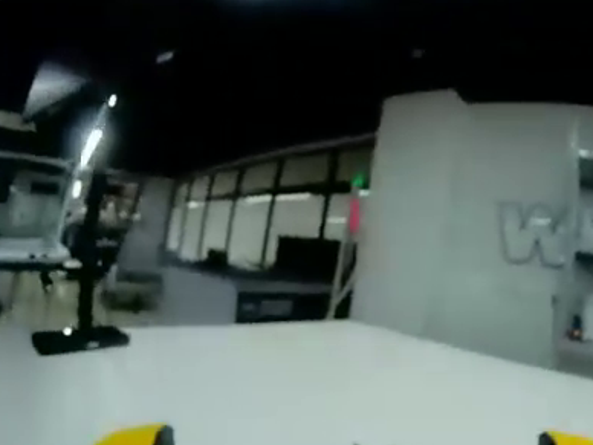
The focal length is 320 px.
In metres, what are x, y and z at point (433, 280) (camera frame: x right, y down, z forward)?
(1.064, 0.435, 2.333)

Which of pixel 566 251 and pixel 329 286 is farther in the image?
pixel 329 286

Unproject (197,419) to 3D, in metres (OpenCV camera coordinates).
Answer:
(-0.110, 0.195, 0.278)

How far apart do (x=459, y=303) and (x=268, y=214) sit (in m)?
2.936

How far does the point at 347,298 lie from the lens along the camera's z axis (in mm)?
2813

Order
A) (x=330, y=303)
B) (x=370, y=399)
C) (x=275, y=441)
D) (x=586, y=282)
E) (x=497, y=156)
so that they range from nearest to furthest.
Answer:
(x=275, y=441)
(x=370, y=399)
(x=586, y=282)
(x=497, y=156)
(x=330, y=303)

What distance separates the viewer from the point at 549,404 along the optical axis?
1.111ft

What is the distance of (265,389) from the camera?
386mm

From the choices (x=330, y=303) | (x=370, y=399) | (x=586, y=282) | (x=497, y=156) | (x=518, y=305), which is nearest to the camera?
(x=370, y=399)

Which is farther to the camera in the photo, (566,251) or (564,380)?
(566,251)

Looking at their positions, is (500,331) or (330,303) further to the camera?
(330,303)

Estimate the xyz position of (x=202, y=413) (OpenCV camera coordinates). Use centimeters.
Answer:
(-10.8, 19.6, 29.2)

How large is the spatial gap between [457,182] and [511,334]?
1256 mm

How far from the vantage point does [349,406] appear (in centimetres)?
35.6

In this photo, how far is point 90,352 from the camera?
395 millimetres

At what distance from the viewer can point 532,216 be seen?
1.864m

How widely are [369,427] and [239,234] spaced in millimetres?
4642

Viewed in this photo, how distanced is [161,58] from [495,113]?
2.638 m

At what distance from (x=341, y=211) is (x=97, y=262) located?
10.399ft

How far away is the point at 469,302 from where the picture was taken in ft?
6.816

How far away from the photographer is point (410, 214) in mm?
2616

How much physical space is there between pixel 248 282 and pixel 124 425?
197.3 centimetres

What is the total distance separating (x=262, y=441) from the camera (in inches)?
9.99
